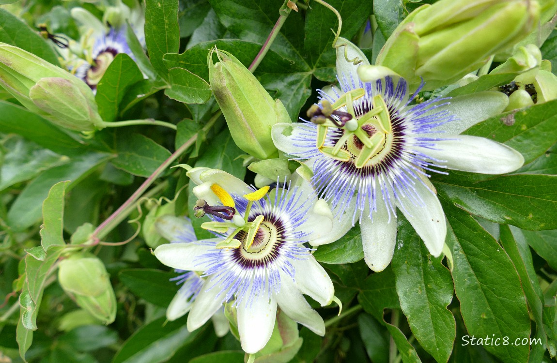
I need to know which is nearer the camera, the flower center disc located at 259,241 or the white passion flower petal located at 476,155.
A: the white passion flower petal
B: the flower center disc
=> A
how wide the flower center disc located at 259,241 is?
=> 0.6 in
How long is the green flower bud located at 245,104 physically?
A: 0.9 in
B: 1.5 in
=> B
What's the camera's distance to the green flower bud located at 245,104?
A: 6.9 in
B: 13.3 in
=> A
